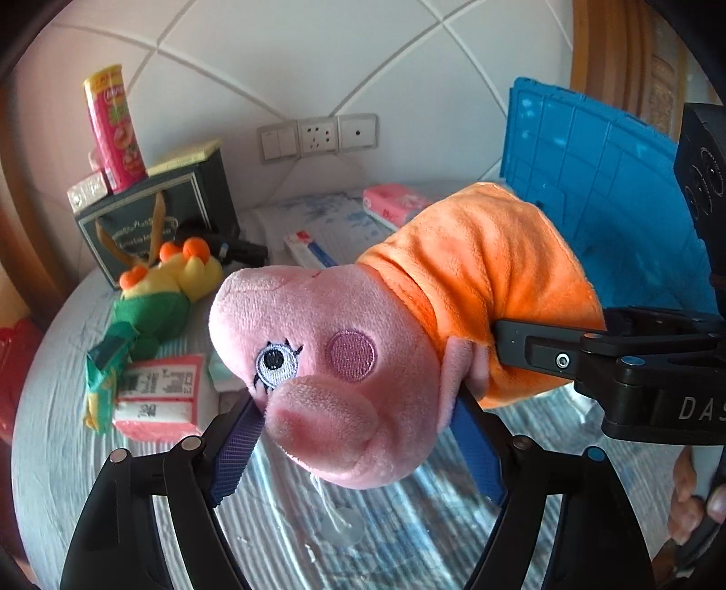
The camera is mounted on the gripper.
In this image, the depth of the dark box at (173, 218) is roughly 32.6 cm.
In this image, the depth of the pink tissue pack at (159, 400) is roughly 19.6 cm.
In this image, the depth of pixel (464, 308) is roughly 9.7 cm.
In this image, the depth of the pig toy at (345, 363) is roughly 9.1 cm.
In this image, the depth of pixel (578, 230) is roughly 27.3 cm.
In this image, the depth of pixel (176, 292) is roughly 27.8 cm.
